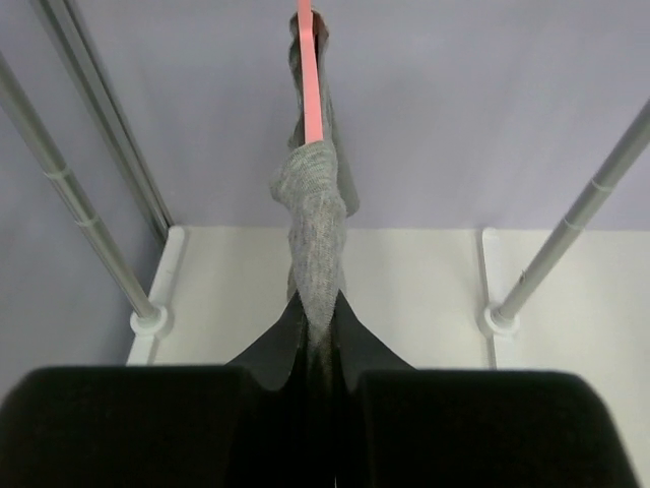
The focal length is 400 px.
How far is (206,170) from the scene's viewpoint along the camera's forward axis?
2.076 feet

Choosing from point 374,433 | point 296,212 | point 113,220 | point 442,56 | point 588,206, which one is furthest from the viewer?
point 113,220

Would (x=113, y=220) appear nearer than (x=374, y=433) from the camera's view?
No

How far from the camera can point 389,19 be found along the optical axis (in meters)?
0.45

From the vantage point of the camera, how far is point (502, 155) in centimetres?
60.2

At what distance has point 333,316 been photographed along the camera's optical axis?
0.366 feet

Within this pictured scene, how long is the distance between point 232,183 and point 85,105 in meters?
0.23

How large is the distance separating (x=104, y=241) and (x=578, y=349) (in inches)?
26.55

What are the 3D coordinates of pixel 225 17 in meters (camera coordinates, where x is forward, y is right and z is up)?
(0.450, -0.115, 0.264)

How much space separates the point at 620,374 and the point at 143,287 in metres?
0.75

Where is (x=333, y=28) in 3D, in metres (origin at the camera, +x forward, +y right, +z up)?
(0.458, 0.008, 0.255)

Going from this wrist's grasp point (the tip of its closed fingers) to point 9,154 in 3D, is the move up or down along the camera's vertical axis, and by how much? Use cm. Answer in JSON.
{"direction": "up", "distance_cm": 11.0}

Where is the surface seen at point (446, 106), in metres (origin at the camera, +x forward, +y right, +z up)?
(0.538, 0.163, 0.193)

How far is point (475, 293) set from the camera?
25.92 inches

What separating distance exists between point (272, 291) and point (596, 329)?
0.52 metres

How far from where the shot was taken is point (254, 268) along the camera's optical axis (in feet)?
2.26

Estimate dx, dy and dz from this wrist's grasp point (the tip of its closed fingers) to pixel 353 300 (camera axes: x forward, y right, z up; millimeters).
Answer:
(501, 47, -67)

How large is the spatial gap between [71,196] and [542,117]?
0.59 m

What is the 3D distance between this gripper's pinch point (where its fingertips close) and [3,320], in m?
0.39

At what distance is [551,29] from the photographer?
45.8 cm

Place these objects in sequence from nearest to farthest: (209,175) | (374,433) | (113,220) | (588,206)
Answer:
(374,433)
(588,206)
(113,220)
(209,175)

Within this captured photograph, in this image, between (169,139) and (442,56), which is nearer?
(442,56)

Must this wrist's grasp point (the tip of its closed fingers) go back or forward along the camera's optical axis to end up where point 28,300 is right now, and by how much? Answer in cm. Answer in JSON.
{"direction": "forward", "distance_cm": 26.1}

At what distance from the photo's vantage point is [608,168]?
14.09 inches

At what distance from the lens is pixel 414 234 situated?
73.5cm

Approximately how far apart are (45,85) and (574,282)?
806 mm

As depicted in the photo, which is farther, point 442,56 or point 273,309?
point 273,309
